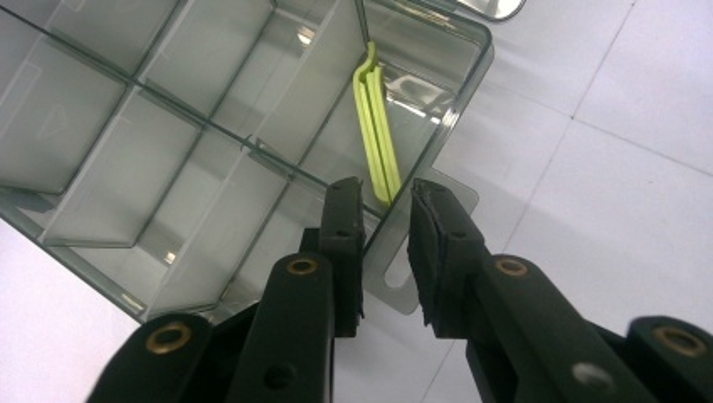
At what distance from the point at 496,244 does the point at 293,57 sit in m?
0.116

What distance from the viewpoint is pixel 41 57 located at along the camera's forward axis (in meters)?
0.138

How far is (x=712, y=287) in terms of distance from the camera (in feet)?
0.405

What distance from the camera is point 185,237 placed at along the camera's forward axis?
157 mm

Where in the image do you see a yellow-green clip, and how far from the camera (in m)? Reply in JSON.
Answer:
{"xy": [377, 126], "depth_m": 0.138}

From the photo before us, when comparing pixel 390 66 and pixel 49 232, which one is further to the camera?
pixel 390 66

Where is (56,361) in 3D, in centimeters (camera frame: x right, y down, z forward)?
(-13.2, 7.1, 16.0)

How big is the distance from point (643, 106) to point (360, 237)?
128 millimetres

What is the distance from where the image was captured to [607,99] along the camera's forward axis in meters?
0.138

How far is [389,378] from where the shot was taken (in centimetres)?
13.6

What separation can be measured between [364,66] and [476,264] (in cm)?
9.7

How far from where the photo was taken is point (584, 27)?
14.4cm

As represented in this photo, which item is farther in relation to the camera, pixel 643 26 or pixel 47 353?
pixel 47 353

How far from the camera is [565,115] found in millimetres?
140

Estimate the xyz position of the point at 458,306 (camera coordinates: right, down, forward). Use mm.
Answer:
(22, 23, 78)

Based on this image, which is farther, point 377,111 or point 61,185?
point 61,185

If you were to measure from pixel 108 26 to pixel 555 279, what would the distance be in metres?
0.205

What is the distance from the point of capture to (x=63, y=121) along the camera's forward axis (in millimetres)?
155
